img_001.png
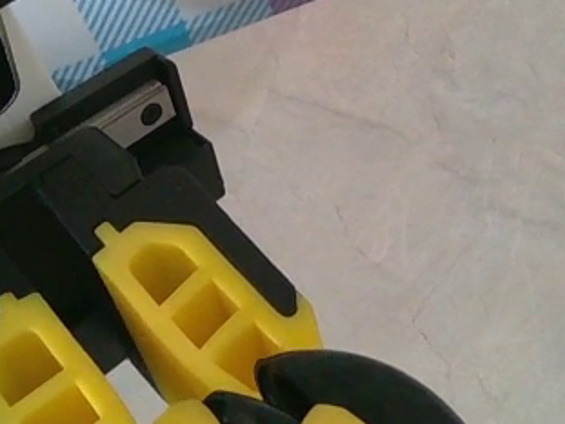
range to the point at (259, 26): 65cm.
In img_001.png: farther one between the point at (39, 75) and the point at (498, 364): The point at (498, 364).
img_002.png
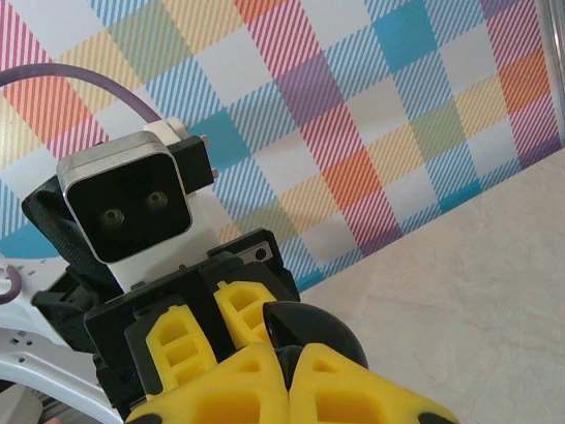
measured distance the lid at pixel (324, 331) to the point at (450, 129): 70cm.
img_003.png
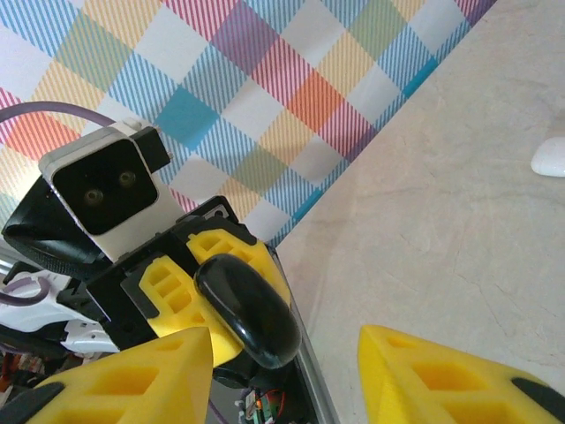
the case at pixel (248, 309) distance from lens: 11cm.
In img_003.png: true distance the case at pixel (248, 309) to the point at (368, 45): 66cm.
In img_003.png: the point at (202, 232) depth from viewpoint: 19cm.
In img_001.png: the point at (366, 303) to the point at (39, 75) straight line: 34cm.
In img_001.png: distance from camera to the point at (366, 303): 46cm.
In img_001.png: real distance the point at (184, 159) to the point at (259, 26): 50cm.
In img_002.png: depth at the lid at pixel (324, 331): 11cm.
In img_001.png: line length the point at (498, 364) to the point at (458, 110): 20cm.
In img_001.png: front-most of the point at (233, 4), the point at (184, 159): The point at (184, 159).
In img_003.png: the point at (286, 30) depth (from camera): 60cm.
